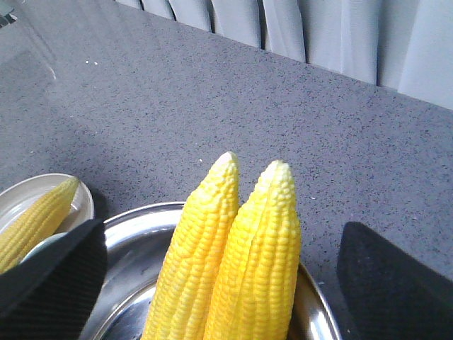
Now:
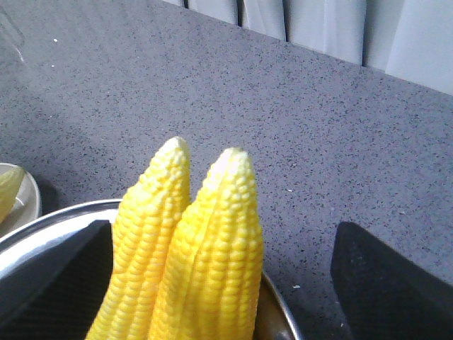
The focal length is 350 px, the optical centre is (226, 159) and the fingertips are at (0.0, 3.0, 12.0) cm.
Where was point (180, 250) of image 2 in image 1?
[240, 237]
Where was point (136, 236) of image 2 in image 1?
[200, 228]
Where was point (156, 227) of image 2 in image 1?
[216, 221]
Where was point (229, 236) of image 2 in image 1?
[277, 226]
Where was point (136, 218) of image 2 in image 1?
[200, 214]
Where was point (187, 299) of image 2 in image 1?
[245, 274]
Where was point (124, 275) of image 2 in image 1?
[191, 259]
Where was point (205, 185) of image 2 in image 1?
[257, 188]
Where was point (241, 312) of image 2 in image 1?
[285, 286]
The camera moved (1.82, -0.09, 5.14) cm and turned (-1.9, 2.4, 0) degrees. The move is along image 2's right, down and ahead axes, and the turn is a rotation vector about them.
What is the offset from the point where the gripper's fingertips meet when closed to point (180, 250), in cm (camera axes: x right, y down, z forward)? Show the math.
Same point in image 1: (240, 237)
Lens distortion: small
Without the rotation = (240, 237) rotated by (1.9, -2.4, 0) degrees = (225, 225)
Parallax in x = 225 − 180 = 45 px
Pixels from centre = 225 − 226 = -1 px
Depth = (focal length × move right − pixels from centre × move ahead) / parallax = (350 × 1.82 − (-1) × 5.14) / 45 = (637 − (-5.14)) / 45 = 642.14 / 45 = 14.3 cm
Right of the camera = (x − centre x) × depth / focal length = (180 − 226) × 14.3 / 350 = -1.9 cm
Down from the camera = (y − centre y) × depth / focal length = (250 − 159) × 14.3 / 350 = 3.7 cm
From the fingertips = (right, down, depth) − fingertips = (-1.9, 3.7, 14.3) − (0.0, 3.0, 12.0) = (-1.9, 0.7, 2.3) cm
Between the fingers? no
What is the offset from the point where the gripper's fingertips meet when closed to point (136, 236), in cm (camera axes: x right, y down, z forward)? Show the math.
Same point in image 1: (200, 228)
Lens distortion: small
Without the rotation = (200, 228) rotated by (1.9, -2.4, 0) degrees = (185, 216)
Parallax in x = 185 − 136 = 49 px
Pixels from centre = 185 − 226 = -41 px
Depth = (focal length × move right − pixels from centre × move ahead) / parallax = (350 × 1.82 − (-41) × 5.14) / 49 = (637 − (-210.74)) / 49 = 847.74 / 49 = 17.3 cm
Right of the camera = (x − centre x) × depth / focal length = (136 − 226) × 17.3 / 350 = -4.4 cm
Down from the camera = (y − centre y) × depth / focal length = (236 − 159) × 17.3 / 350 = 3.8 cm
From the fingertips = (right, down, depth) − fingertips = (-4.4, 3.8, 17.3) − (0.0, 3.0, 12.0) = (-4.4, 0.8, 5.3) cm
Between the fingers? no
